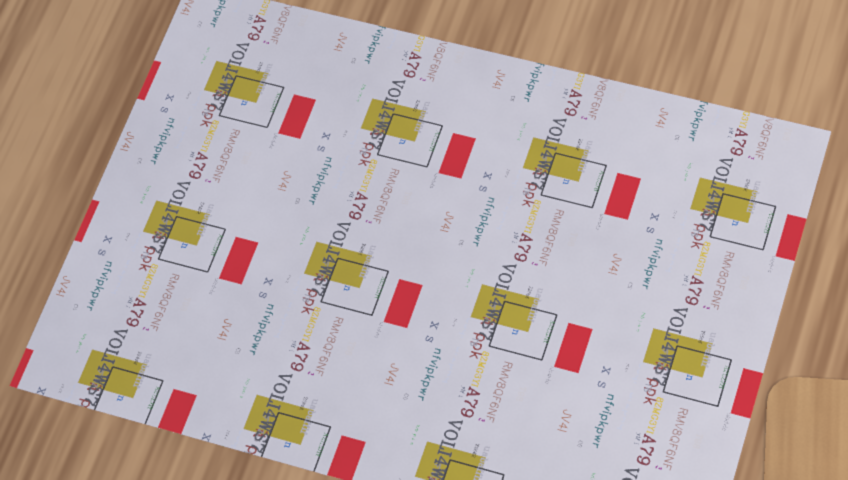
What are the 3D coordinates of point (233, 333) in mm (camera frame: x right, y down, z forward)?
(-80, 39, 924)

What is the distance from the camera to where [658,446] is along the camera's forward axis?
88.5 centimetres

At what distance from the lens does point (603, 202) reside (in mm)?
939

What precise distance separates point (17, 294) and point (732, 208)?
0.305 m

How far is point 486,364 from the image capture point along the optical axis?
35.76 inches

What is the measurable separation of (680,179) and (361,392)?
16.5 centimetres

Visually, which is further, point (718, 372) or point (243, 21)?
point (243, 21)

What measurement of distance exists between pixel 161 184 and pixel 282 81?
72 millimetres

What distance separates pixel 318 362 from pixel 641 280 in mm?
138

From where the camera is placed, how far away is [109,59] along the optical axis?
99.4 cm

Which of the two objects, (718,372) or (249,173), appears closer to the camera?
(718,372)

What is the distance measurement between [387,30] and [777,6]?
0.568 feet

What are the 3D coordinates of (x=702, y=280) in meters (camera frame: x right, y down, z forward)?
(0.116, 0.017, 0.918)

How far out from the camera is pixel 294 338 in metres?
0.921

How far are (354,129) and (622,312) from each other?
146 millimetres

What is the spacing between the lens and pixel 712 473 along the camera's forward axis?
2.882ft

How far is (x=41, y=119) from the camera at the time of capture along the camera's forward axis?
3.221ft

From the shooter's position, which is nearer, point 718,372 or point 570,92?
point 718,372

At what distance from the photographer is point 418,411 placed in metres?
0.901

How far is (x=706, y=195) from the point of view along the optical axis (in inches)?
36.89

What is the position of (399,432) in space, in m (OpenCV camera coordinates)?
(-0.010, 0.078, 0.897)
